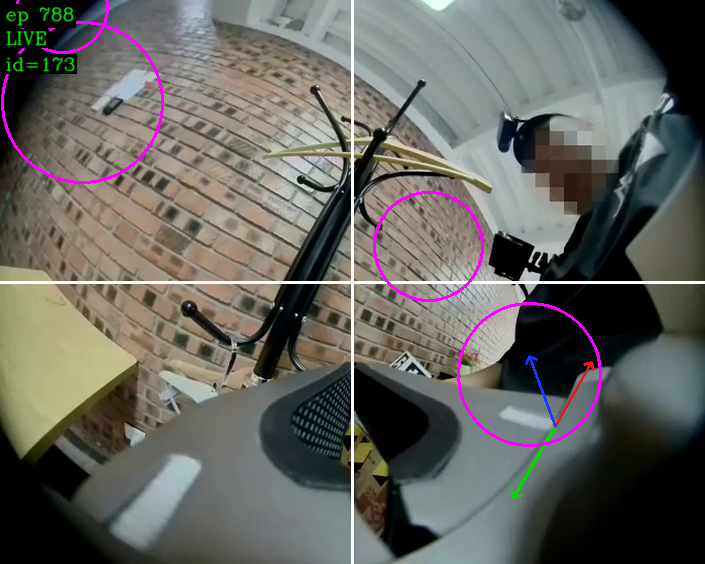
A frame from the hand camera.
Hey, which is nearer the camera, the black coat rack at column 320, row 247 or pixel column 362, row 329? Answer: The black coat rack at column 320, row 247
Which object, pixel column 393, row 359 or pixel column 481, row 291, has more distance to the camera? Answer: Pixel column 481, row 291
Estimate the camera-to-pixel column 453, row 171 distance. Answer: 18.8 cm
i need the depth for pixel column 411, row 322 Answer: 74.0 cm
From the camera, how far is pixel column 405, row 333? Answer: 72.2 cm
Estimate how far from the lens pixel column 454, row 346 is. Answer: 95.5 cm
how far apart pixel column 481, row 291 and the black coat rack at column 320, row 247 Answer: 145.2 cm
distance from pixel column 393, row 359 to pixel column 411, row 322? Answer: 18.9 cm
